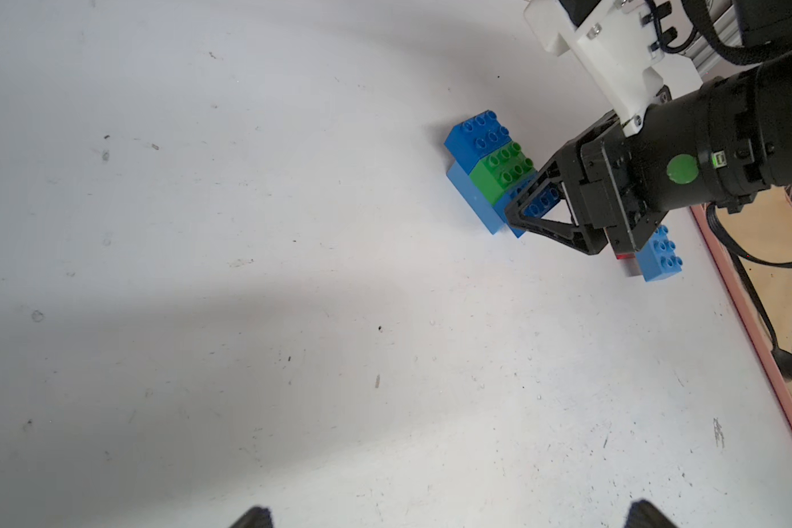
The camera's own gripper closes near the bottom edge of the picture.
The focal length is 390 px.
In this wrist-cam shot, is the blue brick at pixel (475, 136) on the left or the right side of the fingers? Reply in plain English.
The side of the gripper that the blue brick at pixel (475, 136) is on is the right.

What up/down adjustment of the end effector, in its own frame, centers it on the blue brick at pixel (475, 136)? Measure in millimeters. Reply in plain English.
The up/down move of the end effector in its own frame that lines it up with the blue brick at pixel (475, 136) is 60 mm up.

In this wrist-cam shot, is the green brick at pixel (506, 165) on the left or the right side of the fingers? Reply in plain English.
The side of the gripper that the green brick at pixel (506, 165) is on is the right.

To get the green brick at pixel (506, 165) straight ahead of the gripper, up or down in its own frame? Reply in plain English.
In the end effector's frame, pointing straight at the green brick at pixel (506, 165) requires the gripper to move up.

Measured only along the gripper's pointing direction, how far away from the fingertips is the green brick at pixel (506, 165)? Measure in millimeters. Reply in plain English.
In the gripper's forward direction, the gap from the tips to the green brick at pixel (506, 165) measures 259 mm.

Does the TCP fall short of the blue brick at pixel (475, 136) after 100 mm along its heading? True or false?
True

